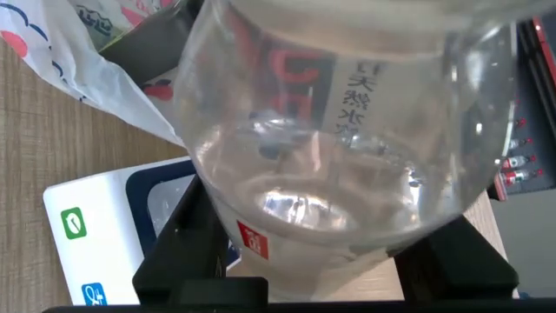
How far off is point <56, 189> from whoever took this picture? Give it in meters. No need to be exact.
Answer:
0.16 m
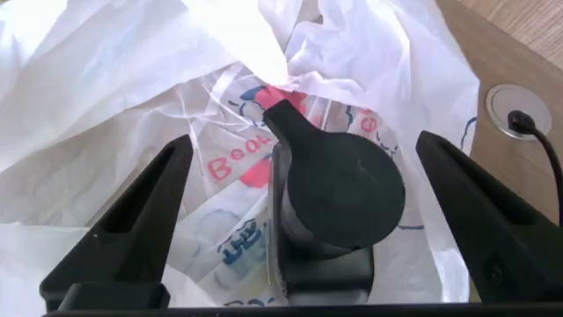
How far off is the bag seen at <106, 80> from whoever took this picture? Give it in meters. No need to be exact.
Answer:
0.20 m
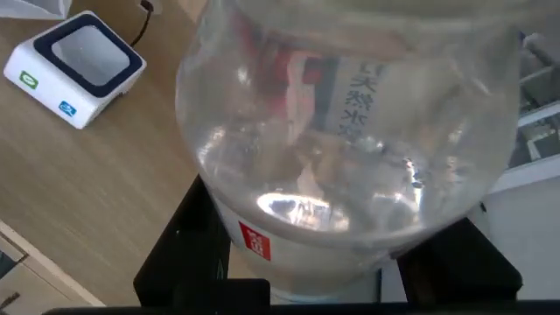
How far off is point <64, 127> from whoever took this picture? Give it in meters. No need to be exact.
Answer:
0.35 m
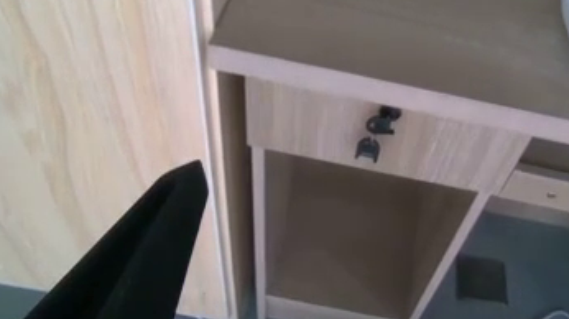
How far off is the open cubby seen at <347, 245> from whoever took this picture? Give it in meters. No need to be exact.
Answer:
1.05 m
